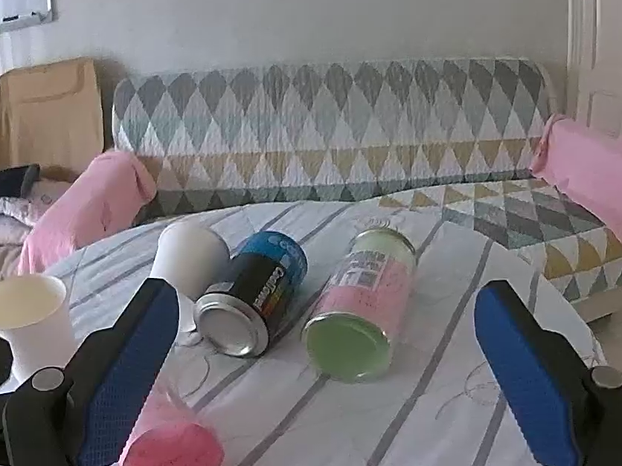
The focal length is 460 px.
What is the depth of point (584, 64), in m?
2.39
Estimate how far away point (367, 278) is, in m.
0.33
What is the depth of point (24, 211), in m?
1.17
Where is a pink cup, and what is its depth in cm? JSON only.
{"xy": [173, 455], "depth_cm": 20.7}
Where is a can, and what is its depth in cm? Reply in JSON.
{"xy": [243, 310], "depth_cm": 31.7}
